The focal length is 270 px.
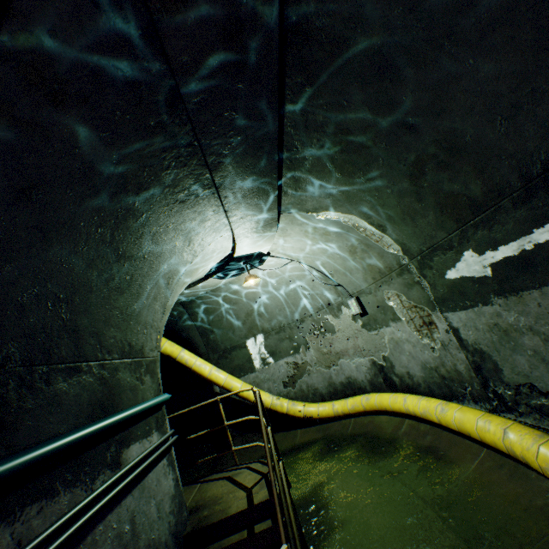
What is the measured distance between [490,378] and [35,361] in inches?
207

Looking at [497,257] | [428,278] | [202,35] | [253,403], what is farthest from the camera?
[253,403]

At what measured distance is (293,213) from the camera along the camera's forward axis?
193 inches

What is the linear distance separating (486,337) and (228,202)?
391cm

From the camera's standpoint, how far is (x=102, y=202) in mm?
2436

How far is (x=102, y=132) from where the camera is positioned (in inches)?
81.4

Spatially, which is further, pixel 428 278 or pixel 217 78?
pixel 428 278

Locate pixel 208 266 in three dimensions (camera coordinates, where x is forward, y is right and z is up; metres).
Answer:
(5.60, -1.34, 0.17)

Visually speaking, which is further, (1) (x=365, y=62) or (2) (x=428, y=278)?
(2) (x=428, y=278)

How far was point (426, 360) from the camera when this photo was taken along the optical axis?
523 cm

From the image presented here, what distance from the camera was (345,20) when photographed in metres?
2.02

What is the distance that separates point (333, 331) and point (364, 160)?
17.1ft

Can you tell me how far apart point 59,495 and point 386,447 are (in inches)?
214

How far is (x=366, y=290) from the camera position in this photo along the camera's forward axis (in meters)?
6.23

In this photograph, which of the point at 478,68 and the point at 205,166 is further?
the point at 205,166

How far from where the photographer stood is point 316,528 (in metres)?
4.19

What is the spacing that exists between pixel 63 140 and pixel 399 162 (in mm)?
3184

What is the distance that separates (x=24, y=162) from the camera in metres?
1.75

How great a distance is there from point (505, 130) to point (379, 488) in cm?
527

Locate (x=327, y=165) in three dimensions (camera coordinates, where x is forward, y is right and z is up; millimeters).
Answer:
(3607, 693, 1426)

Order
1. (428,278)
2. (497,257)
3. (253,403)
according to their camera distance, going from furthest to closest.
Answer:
(253,403) → (428,278) → (497,257)

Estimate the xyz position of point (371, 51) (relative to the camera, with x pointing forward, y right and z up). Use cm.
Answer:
(220, 77, 179)

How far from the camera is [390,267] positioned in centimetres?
509
